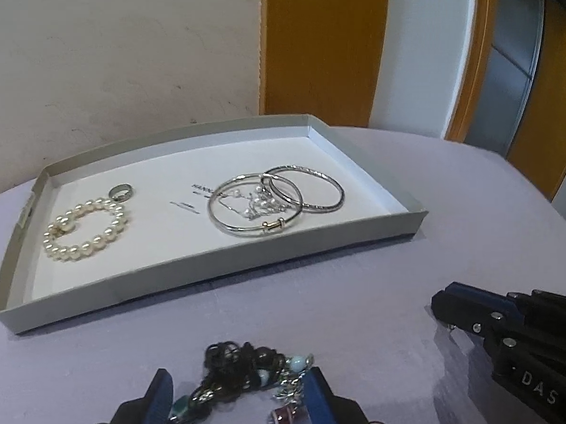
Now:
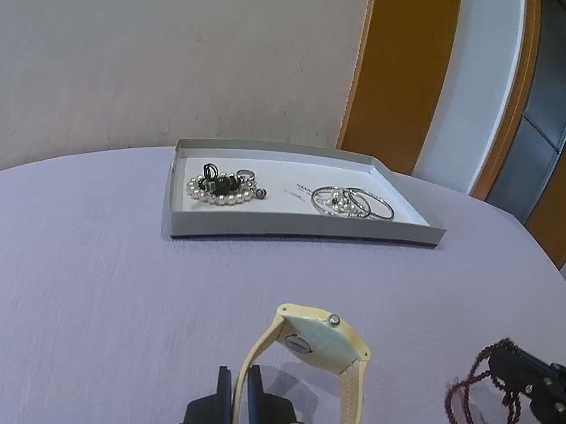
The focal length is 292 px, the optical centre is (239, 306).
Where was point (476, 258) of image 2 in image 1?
[472, 236]
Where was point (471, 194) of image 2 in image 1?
[448, 137]
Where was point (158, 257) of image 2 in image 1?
[5, 369]
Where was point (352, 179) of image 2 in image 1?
[279, 152]
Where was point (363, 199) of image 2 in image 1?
[292, 185]
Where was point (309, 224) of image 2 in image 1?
[183, 270]
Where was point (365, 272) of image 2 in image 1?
[290, 330]
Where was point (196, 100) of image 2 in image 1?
[65, 108]
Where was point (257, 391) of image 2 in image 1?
on the gripper
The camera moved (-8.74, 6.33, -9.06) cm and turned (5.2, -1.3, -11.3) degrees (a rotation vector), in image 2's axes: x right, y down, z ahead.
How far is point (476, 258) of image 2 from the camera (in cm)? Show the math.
Same point in image 1: (472, 236)
Lens distortion: too large to triangulate
Depth by eye ≈ 30.0 cm
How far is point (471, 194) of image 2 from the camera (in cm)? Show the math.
Same point in image 1: (448, 137)
Lens distortion: too large to triangulate
Depth by eye ≈ 47.0 cm
